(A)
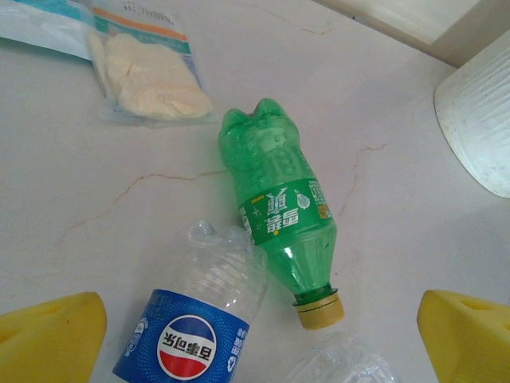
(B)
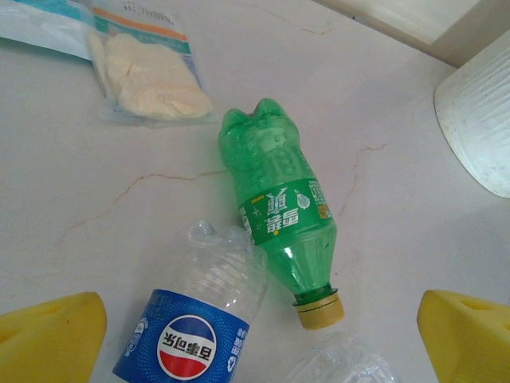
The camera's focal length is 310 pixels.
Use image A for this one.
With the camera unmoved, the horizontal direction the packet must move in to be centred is right.
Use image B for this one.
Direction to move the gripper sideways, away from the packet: right.
